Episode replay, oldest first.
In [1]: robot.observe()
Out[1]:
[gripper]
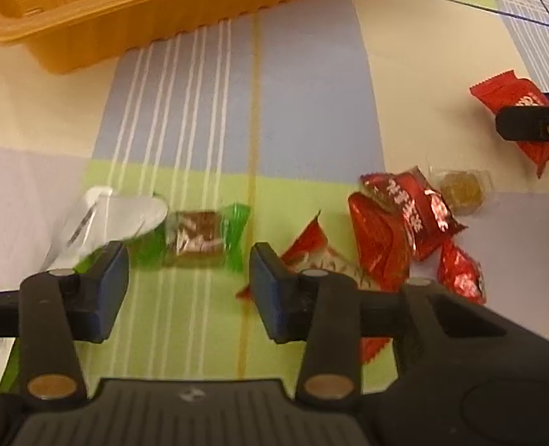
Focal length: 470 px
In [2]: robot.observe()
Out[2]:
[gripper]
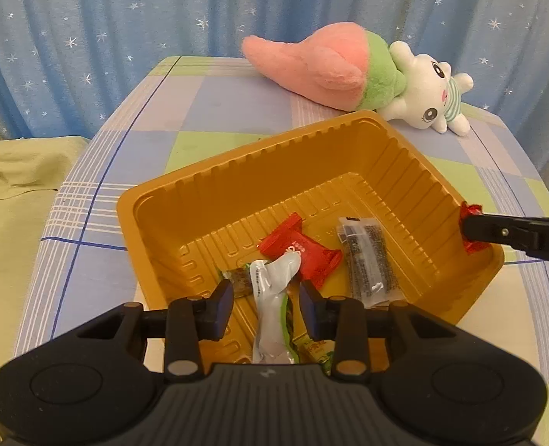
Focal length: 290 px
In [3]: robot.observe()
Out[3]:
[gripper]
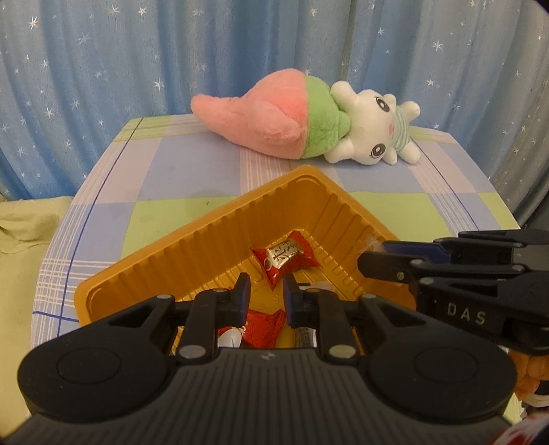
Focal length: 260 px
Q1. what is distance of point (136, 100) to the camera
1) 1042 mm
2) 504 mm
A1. 2) 504 mm

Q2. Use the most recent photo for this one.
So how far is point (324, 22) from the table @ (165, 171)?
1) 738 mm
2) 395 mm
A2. 2) 395 mm

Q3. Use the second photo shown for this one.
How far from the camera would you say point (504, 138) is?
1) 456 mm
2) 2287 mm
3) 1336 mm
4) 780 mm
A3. 1) 456 mm

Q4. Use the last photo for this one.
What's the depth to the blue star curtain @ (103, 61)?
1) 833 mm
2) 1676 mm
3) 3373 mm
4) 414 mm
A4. 4) 414 mm

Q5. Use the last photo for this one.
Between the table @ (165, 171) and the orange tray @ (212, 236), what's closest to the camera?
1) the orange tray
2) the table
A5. 1) the orange tray

